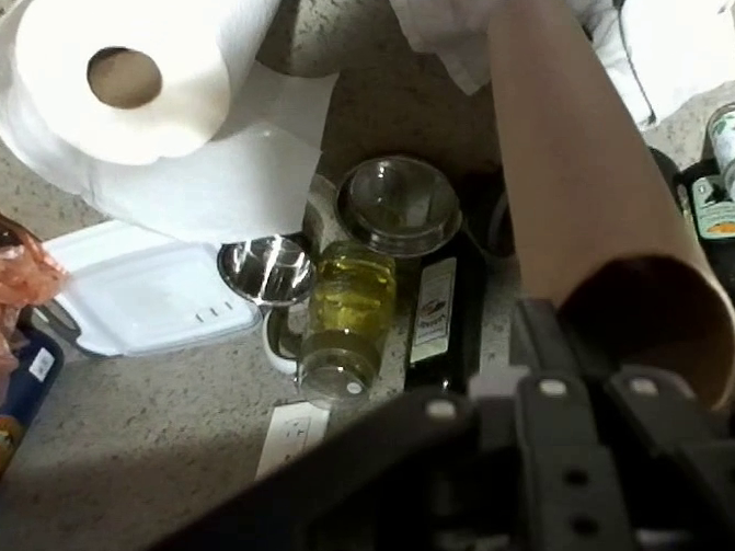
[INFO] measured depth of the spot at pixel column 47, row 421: 39.8in
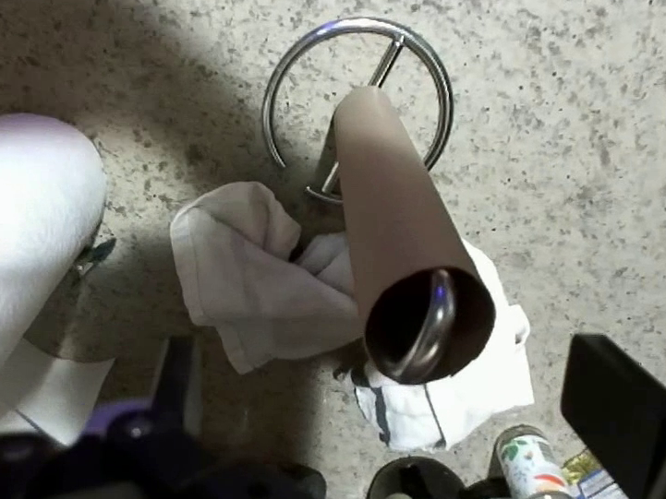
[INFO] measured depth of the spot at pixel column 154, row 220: 20.4in
